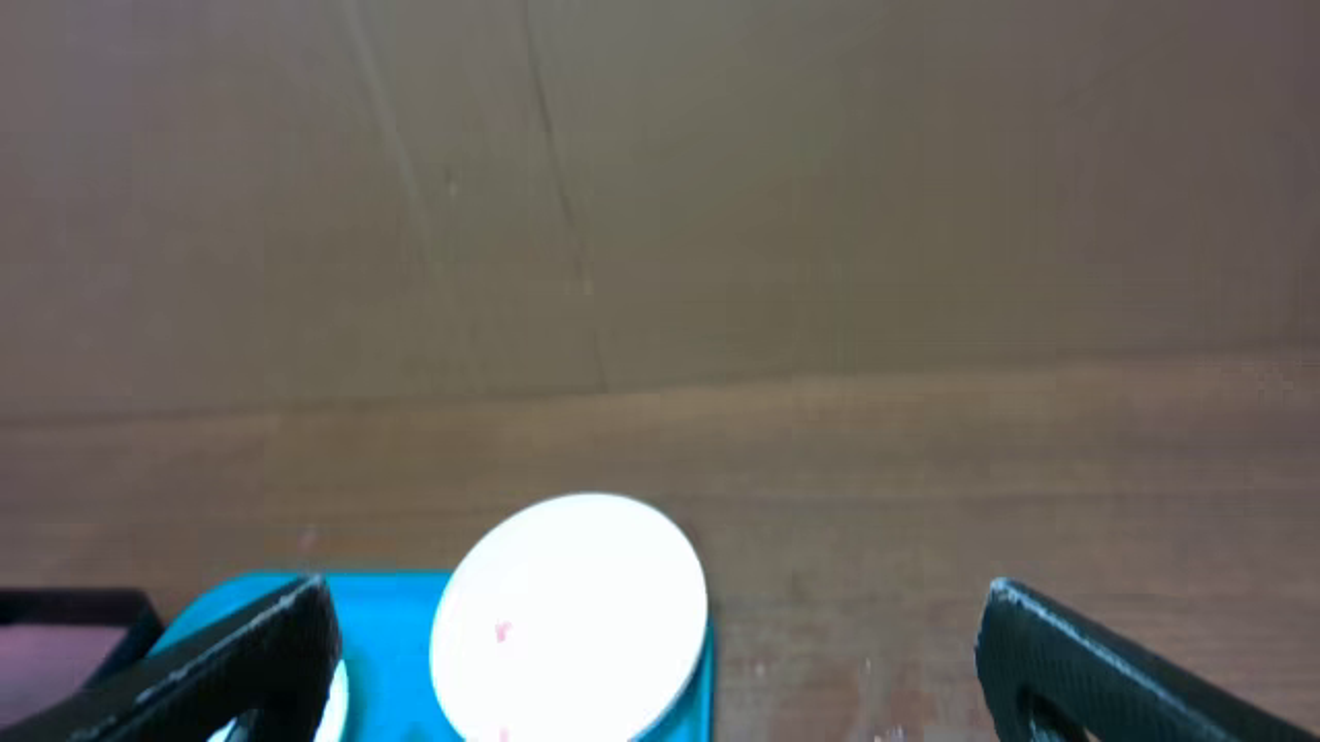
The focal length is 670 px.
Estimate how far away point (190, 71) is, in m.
0.558
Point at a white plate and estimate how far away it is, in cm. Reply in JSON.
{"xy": [570, 615], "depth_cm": 46.5}
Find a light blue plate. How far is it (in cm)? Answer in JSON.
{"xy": [386, 600], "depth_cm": 50.9}
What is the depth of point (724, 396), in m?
0.655
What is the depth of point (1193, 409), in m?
0.540
